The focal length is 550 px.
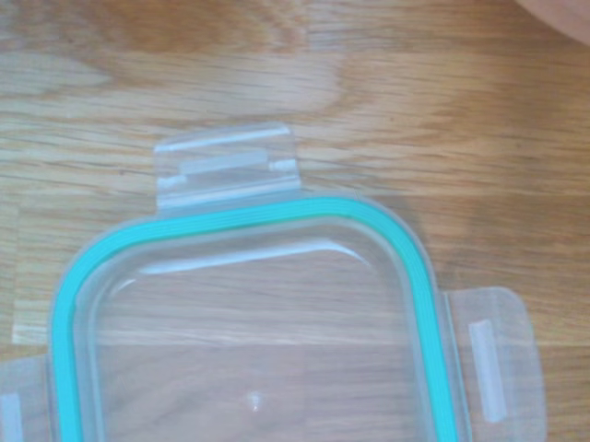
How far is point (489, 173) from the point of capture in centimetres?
19.6

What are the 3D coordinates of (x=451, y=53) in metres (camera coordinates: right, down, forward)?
(0.053, -0.062, 0.200)

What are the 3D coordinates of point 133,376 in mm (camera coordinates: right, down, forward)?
(-57, 51, 189)

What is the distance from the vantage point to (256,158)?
196mm

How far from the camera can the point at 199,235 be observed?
0.193 m

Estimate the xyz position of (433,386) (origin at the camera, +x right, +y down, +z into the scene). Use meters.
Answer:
(0.043, 0.054, 0.184)

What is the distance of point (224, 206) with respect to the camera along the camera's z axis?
19.4 centimetres

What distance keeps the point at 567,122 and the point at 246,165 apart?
0.115 metres

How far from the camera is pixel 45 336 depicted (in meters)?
0.190

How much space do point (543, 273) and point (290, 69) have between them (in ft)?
0.375

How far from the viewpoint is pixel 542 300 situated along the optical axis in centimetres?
19.1

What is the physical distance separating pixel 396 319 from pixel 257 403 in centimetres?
5.5

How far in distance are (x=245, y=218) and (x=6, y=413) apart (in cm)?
10.4

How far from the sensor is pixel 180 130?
0.197 meters

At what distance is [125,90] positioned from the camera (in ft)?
0.652

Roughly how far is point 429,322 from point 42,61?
165mm

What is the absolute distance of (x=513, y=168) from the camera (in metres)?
0.196

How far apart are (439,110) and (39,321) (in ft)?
0.518
